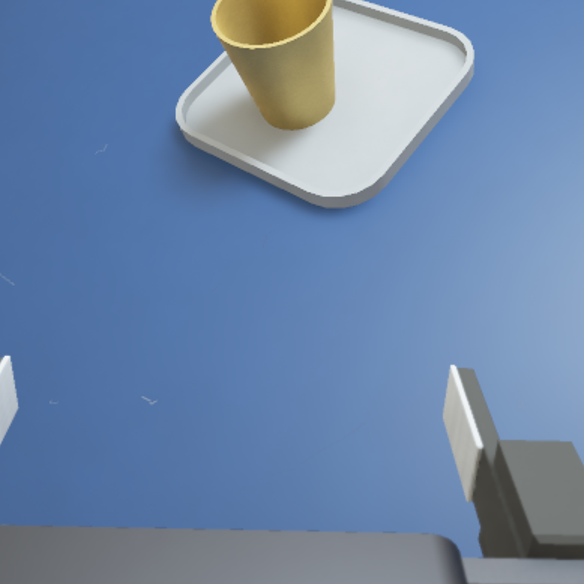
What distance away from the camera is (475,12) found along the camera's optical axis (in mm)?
556

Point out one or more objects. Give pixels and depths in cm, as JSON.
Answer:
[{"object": "tray", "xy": [367, 114], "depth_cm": 52.1}, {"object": "cup", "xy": [288, 65], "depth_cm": 46.6}]

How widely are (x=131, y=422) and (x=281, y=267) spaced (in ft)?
0.425

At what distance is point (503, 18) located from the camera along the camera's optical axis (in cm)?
54.6

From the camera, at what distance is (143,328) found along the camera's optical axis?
471 mm

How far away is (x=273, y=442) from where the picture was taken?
1.357 ft

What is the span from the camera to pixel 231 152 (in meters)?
0.517

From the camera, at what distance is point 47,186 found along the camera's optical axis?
0.555 metres

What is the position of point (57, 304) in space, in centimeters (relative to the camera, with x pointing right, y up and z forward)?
(-15.5, -0.8, 49.5)

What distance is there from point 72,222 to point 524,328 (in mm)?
314

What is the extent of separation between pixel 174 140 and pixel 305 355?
211 mm

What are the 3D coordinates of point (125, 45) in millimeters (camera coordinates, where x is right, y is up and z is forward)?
(-141, 208, 625)

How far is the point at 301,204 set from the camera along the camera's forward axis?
495mm

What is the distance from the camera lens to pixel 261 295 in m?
0.465
